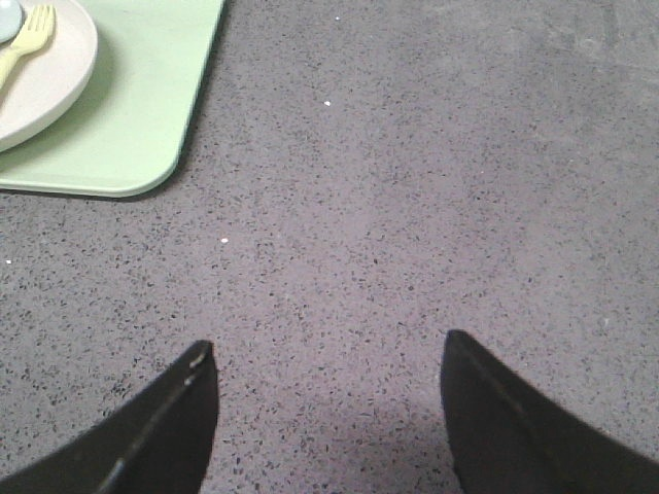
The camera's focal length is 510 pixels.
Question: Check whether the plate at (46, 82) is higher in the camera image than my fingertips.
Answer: yes

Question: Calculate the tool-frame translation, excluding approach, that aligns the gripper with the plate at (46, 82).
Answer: left 21.1 cm, up 4.4 cm

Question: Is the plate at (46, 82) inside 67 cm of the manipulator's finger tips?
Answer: yes

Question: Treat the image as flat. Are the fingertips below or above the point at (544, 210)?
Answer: below

